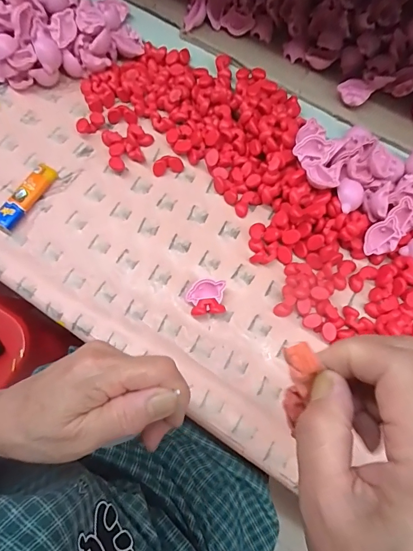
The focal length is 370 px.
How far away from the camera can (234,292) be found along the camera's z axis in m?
0.354

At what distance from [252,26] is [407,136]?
0.214 metres

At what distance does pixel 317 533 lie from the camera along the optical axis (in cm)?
13.5

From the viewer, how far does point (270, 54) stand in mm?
457

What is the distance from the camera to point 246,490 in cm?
40.3

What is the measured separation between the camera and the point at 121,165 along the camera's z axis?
40.3cm

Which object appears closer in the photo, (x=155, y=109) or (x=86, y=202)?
(x=86, y=202)

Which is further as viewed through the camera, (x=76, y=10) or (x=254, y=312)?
(x=76, y=10)

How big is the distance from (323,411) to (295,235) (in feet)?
0.739

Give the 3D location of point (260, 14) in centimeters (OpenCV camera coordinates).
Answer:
(6.2, -29.6, 46.4)

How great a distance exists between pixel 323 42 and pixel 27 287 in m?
0.415

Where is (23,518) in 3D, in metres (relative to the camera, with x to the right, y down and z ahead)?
(-0.102, 0.136, 0.189)

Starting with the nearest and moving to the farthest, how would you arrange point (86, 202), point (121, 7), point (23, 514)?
point (23, 514) → point (86, 202) → point (121, 7)

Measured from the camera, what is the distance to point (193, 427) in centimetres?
37.5

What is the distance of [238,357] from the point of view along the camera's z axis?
0.329m

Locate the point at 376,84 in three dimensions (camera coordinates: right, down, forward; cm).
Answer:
(18.0, -19.8, 41.8)

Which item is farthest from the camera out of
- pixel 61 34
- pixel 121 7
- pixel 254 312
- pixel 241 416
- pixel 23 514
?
pixel 121 7

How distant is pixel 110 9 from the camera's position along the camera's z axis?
45.6 cm

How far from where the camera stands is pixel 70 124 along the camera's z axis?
0.427 meters

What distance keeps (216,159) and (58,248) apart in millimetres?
183

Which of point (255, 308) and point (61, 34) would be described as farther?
point (61, 34)

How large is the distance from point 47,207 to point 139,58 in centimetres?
20.6

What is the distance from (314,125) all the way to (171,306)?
0.755ft
